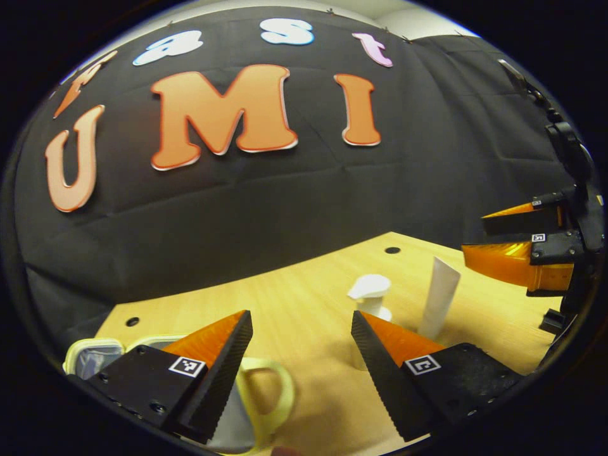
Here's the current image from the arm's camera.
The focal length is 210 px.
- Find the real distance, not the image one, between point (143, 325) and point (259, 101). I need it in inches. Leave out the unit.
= 30.4
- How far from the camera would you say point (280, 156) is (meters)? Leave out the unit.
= 0.527
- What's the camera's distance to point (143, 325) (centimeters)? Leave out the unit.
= 36.0
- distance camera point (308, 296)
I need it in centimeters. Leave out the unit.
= 47.2
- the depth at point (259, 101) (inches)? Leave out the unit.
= 17.4
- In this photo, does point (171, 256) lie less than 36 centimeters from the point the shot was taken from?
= nope
